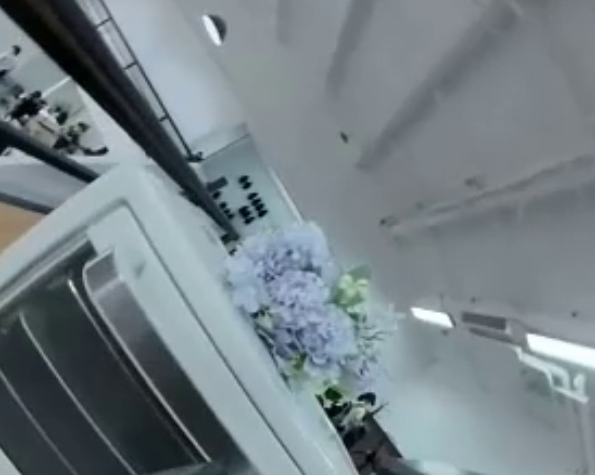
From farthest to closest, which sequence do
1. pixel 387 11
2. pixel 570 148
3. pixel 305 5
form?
pixel 305 5 → pixel 387 11 → pixel 570 148

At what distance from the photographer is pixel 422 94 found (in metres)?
3.686

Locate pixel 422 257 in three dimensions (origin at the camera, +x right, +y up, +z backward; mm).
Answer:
(2241, -307, -5689)

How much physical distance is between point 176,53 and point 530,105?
21.257ft

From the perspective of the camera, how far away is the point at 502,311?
12.991 feet

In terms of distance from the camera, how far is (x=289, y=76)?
6530 millimetres

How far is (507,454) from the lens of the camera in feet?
10.169

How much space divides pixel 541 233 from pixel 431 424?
11.268ft

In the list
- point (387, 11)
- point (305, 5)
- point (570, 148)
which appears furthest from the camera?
point (305, 5)

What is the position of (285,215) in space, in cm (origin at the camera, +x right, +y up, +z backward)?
(-28.7, 52.9, -794.4)

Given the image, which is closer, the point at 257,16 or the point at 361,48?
the point at 361,48

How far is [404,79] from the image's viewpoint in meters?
3.981

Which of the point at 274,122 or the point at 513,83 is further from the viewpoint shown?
the point at 274,122

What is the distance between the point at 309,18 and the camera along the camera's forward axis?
5189mm

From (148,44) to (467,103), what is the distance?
629.4 cm

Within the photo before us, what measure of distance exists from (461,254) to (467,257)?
147 mm

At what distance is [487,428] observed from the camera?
3702 millimetres

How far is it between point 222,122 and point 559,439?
25.095 ft

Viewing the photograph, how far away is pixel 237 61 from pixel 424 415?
7547 mm

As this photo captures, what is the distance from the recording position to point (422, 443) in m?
4.137

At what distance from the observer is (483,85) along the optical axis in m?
2.887

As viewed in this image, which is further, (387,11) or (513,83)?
(387,11)

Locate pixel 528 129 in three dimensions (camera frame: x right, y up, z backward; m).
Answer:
(2.037, 1.045, -2.597)
